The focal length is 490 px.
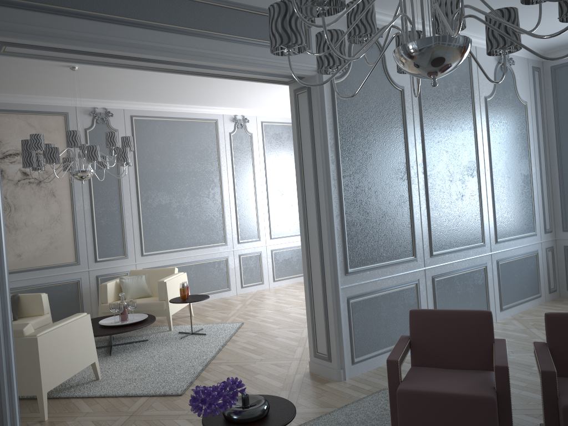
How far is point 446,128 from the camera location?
4.39 metres

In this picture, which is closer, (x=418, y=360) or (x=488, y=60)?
(x=418, y=360)

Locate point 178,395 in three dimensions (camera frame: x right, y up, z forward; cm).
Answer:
(-75, -135, 347)

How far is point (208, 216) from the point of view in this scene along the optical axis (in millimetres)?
7011

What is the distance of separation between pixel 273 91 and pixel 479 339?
14.7 feet

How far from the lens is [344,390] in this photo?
333cm

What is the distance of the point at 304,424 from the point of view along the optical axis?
2.86 m

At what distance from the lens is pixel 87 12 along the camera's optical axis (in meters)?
2.55

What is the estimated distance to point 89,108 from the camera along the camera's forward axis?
6.08 m

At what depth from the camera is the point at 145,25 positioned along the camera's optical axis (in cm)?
273

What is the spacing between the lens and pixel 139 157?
6438 mm

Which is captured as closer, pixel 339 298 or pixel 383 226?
pixel 339 298

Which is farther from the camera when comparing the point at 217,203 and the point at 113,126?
the point at 217,203

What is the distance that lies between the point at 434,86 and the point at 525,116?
170 inches

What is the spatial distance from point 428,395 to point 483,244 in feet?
8.78

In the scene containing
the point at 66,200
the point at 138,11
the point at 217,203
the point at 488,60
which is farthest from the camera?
the point at 217,203

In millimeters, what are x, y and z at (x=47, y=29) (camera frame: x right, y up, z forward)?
(-1164, 861, 2425)

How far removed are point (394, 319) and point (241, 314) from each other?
8.16 feet

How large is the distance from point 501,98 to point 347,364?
10.4 feet

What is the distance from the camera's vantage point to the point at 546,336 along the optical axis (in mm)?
2561

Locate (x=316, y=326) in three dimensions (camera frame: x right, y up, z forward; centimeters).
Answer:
(24, -91, 367)

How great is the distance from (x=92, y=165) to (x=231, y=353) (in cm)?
312

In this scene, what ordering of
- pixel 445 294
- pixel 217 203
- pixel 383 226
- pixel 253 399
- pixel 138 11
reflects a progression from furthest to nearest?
pixel 217 203, pixel 445 294, pixel 383 226, pixel 138 11, pixel 253 399
